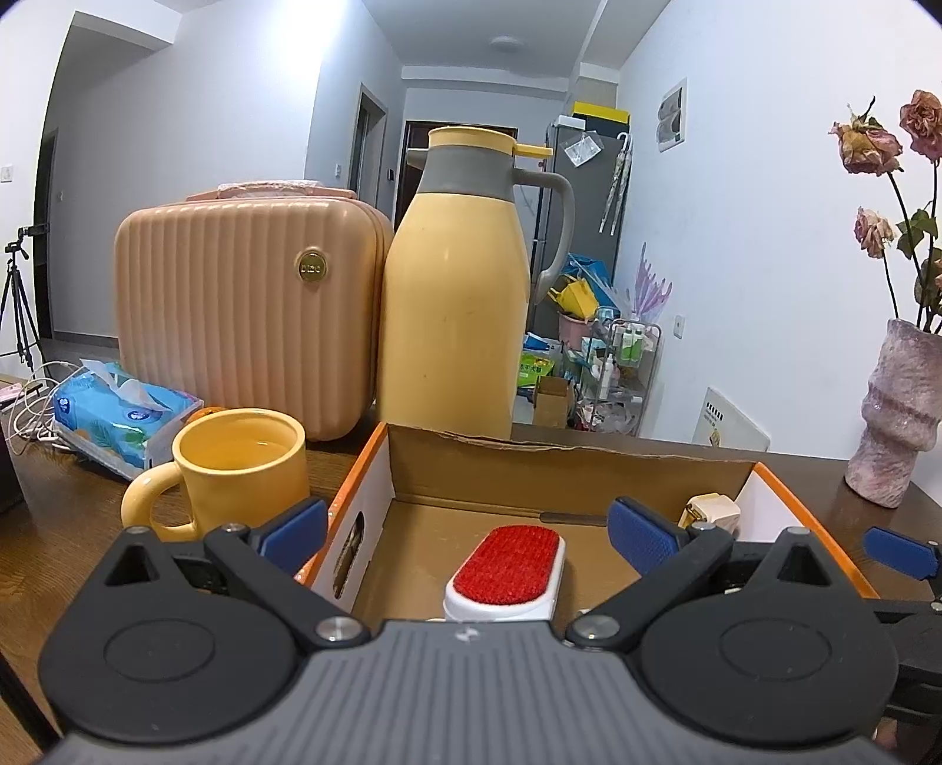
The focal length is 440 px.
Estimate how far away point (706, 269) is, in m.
1.455
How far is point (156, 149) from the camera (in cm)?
214.5
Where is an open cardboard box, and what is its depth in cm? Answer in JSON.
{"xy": [564, 467], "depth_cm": 33.4}
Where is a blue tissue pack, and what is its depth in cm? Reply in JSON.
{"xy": [123, 412], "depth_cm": 28.9}
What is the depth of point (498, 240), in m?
0.359
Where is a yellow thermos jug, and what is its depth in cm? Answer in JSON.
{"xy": [453, 306], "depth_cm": 36.2}
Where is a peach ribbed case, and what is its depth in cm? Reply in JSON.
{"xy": [247, 306], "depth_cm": 35.7}
